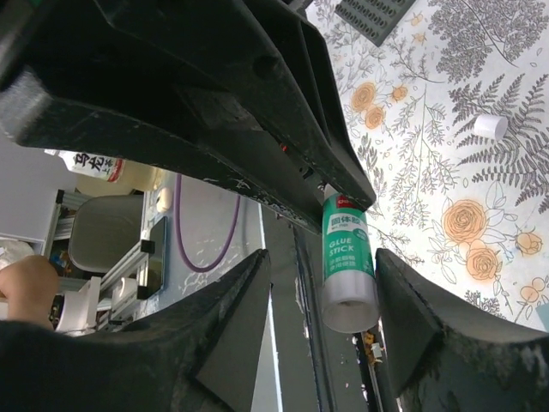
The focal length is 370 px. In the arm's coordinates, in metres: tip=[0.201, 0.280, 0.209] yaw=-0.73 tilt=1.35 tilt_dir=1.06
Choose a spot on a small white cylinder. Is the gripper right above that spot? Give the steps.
Small white cylinder: pixel (491, 124)
Spot straight below the gripper: (322, 255)
Error right in the image ~ 0.021 m
Error up in the image ~ 0.145 m
Image right, in the arm's axes = (cos(yaw), sin(yaw)) = (cos(-0.73), sin(-0.73)) = (0.745, -0.667)
Image up, in the arm's axes = (-sin(yaw), cos(yaw)) = (0.667, 0.745)
Move = error right * image right + error up * image up = 0.021 * (0.745, -0.667) + 0.145 * (0.667, 0.745) = (0.112, 0.094) m
Target = tip + move = (0.201, 0.280) + (0.112, 0.094) = (0.313, 0.374) m
Distance to move = sqrt(0.112**2 + 0.094**2) = 0.146 m
Lined up (within 0.02 m)? 0.146 >= 0.02, so no
